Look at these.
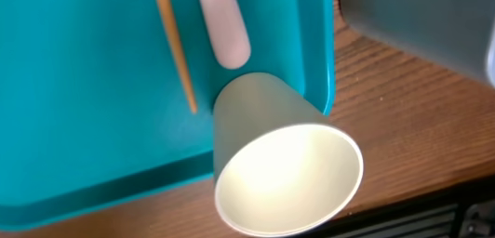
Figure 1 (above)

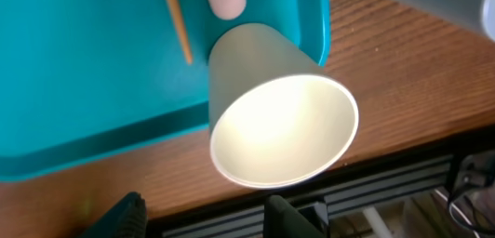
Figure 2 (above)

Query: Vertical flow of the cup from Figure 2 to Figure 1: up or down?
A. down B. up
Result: A.
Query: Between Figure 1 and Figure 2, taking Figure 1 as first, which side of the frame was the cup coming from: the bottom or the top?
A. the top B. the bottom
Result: B.
